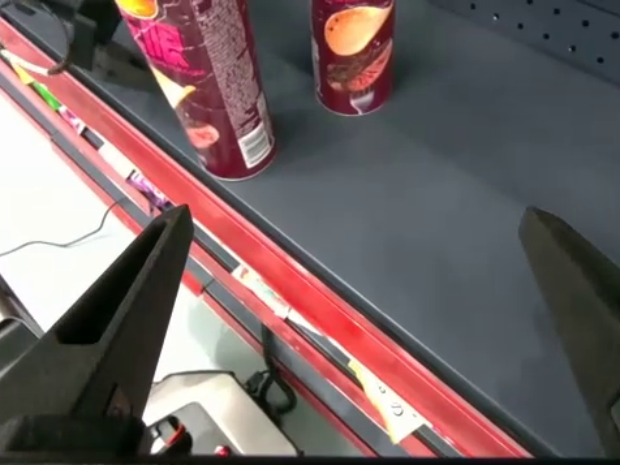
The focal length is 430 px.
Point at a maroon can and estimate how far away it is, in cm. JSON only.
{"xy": [351, 21], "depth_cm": 27.1}
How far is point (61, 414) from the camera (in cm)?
6.5
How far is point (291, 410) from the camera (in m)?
1.083
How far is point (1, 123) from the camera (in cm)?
156.8
